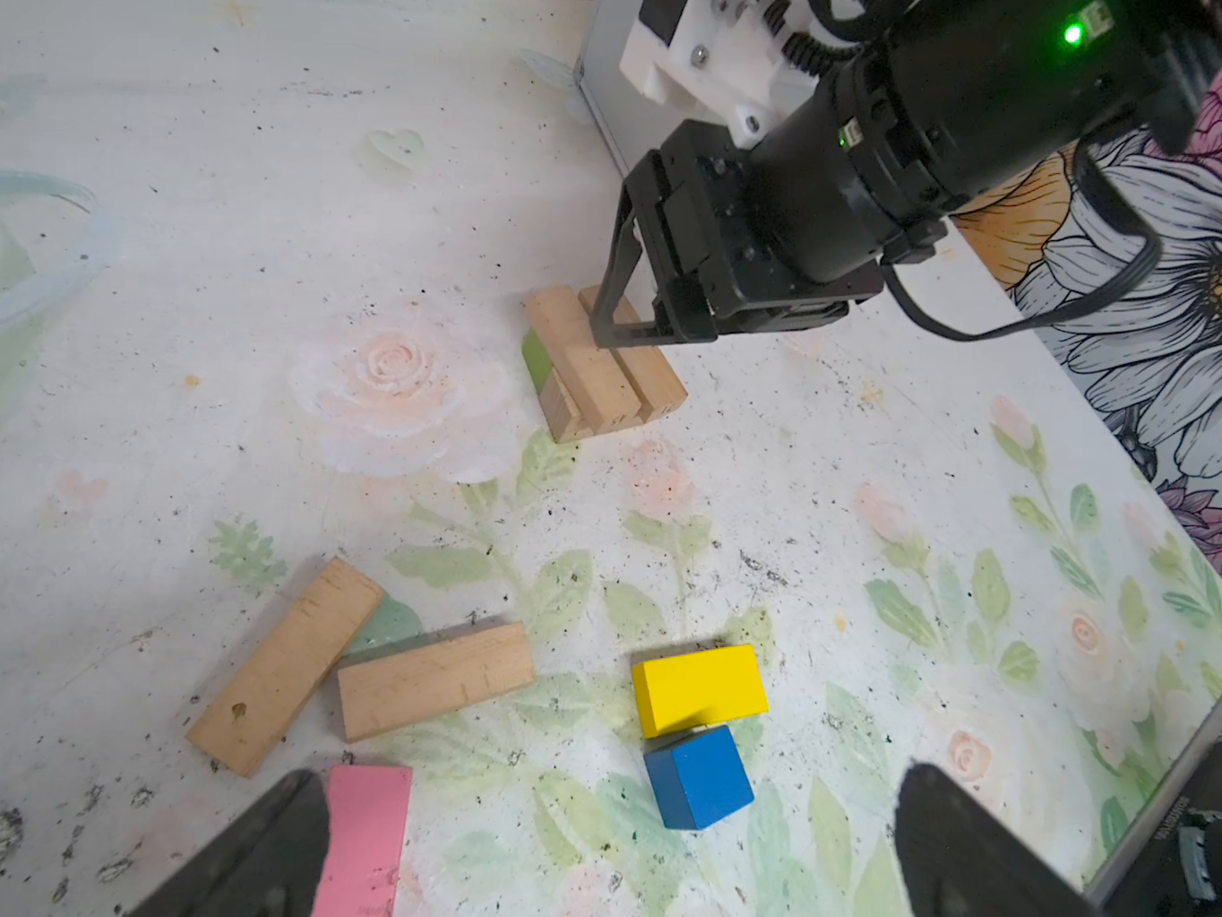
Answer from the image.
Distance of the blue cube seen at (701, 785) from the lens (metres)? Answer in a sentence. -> The range from the camera to the blue cube seen at (701, 785) is 0.245 m.
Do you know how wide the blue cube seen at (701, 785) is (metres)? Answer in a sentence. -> The width of the blue cube seen at (701, 785) is 0.038 m.
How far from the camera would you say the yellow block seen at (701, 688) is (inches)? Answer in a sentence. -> The distance between the lens and the yellow block seen at (701, 688) is 11.0 in.
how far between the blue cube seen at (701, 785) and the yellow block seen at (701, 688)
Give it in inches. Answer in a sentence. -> The distance separating the blue cube seen at (701, 785) and the yellow block seen at (701, 688) is roughly 1.7 in.
